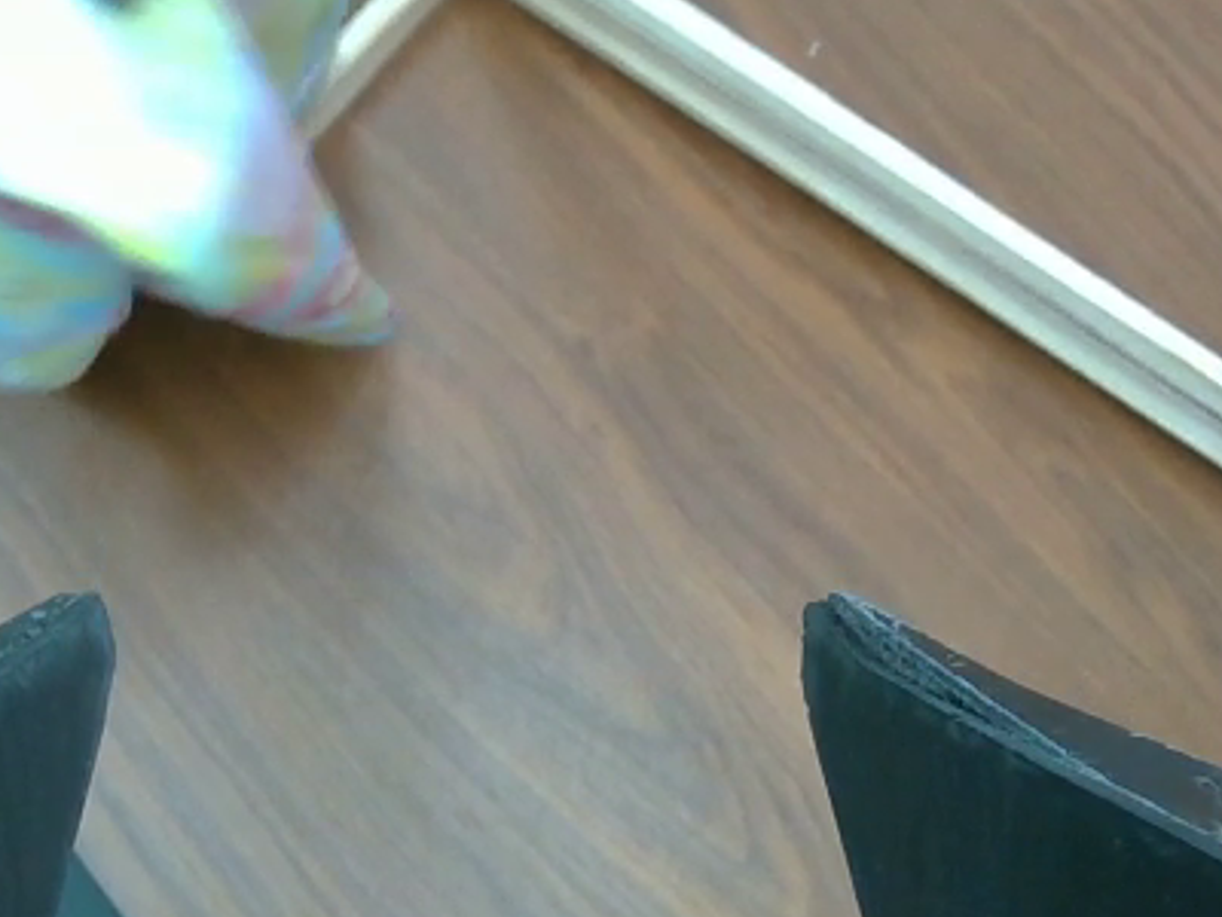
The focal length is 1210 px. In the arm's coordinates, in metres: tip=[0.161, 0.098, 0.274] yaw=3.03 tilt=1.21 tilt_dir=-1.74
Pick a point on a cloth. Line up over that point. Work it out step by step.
Cloth: at (13, 148)
Where the gripper would land: (347, 783)
Error right in the image ≈ -0.070 m
Error up in the image ≈ 0.089 m
Image right, in the arm's axes = (cos(yaw), sin(yaw)) = (cos(3.03), sin(3.03)) = (-0.994, 0.111)
Image up, in the arm's axes = (-sin(yaw), cos(yaw)) = (-0.111, -0.994)
Move = error right × image right + error up × image up = -0.070 × (-0.994, 0.111) + 0.089 × (-0.111, -0.994) = (0.060, -0.096) m
Goal = tip + move = (0.161, 0.098) + (0.060, -0.096) = (0.221, 0.002) m
Distance to move = √(0.060² + (-0.096)²) = 0.113 m
Already lined up (within 0.02 m)? 0.113 ≥ 0.02, so no
